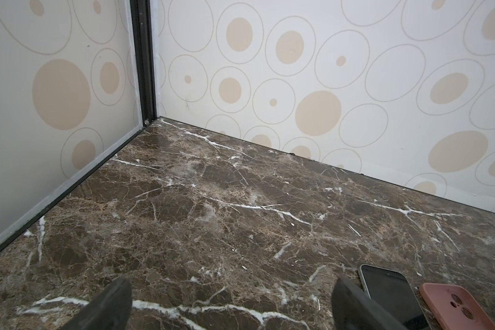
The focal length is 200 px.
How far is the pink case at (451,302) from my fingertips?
397mm

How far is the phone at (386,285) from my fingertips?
309mm

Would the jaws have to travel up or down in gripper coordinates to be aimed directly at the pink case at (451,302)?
down

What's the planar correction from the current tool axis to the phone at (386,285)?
224mm right, 170mm down

